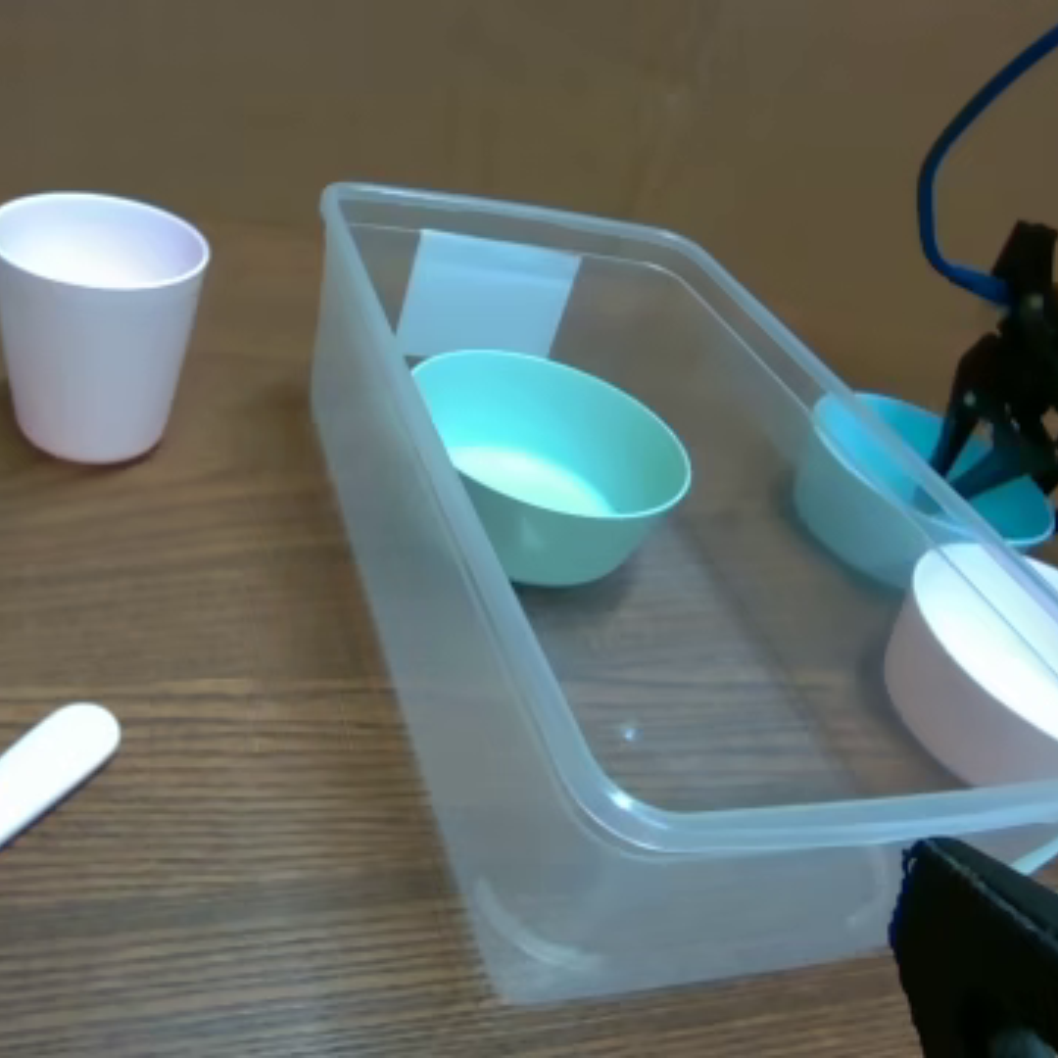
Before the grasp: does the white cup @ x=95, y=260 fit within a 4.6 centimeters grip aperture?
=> no
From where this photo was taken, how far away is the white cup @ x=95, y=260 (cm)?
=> Roughly 37.1 centimeters.
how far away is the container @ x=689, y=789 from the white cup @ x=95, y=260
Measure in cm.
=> ~29.5 centimeters
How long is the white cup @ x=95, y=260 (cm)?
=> About 10.2 centimeters.
